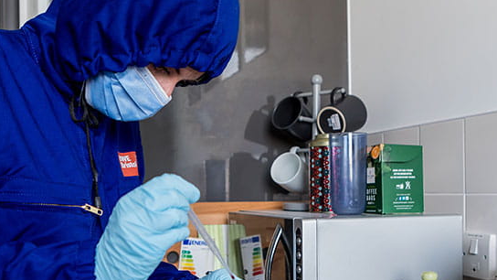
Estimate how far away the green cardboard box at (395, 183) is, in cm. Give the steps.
Opposite edges: (395, 144), (395, 214)
Real span ≈ 17.0 cm
Span in the image = 214 - 144 = 70 px
Focal length ≈ 560 px
Distance from the camera = focal length × real span / span in the image = 560 × 17.0 / 70 = 136.0 cm
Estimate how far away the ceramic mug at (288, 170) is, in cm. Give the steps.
Opposite edges: (292, 147), (292, 193)
Real span ≈ 14.3 cm
Span in the image = 193 - 147 = 46 px
Distance from the camera = focal length × real span / span in the image = 560 × 14.3 / 46 = 174.1 cm
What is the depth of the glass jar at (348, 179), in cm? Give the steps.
Opposite edges: (347, 132), (347, 215)
Real span ≈ 20.3 cm
Span in the image = 215 - 132 = 83 px
Distance from the camera = focal length × real span / span in the image = 560 × 20.3 / 83 = 137.0 cm
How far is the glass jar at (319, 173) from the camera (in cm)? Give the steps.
Opposite edges: (319, 133), (320, 212)
Real span ≈ 20.5 cm
Span in the image = √((320 - 319)² + (212 - 133)²) = 79 px
Distance from the camera = focal length × real span / span in the image = 560 × 20.5 / 79 = 145.3 cm
